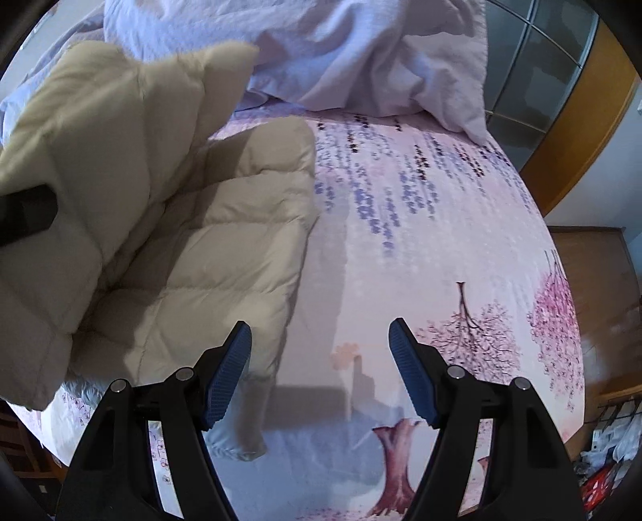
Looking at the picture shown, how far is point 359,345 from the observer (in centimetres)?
18.7

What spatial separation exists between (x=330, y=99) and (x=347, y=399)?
34.7cm

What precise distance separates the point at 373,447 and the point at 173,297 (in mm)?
186

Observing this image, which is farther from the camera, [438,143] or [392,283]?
[438,143]

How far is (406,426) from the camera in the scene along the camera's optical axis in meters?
0.158

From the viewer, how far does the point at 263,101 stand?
32.0 cm

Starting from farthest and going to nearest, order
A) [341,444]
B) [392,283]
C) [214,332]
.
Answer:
[392,283] → [341,444] → [214,332]

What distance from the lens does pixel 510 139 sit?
797mm

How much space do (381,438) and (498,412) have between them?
0.443ft

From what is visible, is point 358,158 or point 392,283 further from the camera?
point 358,158

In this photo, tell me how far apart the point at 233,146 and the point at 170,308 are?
5.01 inches

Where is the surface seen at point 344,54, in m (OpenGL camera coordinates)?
(0.030, 0.251, -0.223)

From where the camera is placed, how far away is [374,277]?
8.35 inches

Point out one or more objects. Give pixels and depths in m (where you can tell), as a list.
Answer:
- sheet (421,241): 0.230 m
- wooden-framed glass door (553,80)
- jacket (208,256): 0.148 m
- lifted sleeve (100,152)

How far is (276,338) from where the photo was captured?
124 millimetres

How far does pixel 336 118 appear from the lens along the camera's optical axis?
0.317 meters

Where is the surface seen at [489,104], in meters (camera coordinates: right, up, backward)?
(0.640, 0.591, -0.627)

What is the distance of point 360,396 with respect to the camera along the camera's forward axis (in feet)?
0.555
